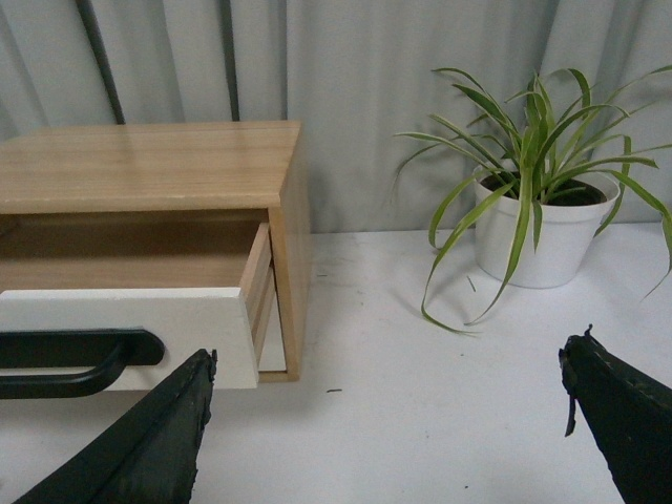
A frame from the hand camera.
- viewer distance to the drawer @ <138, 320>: 23.8 cm.
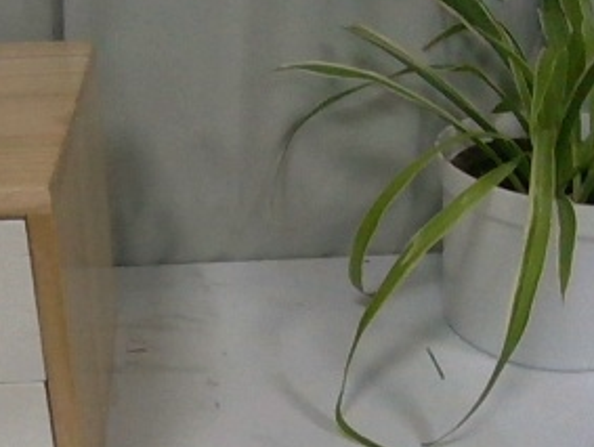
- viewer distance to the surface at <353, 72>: 58.4 cm.
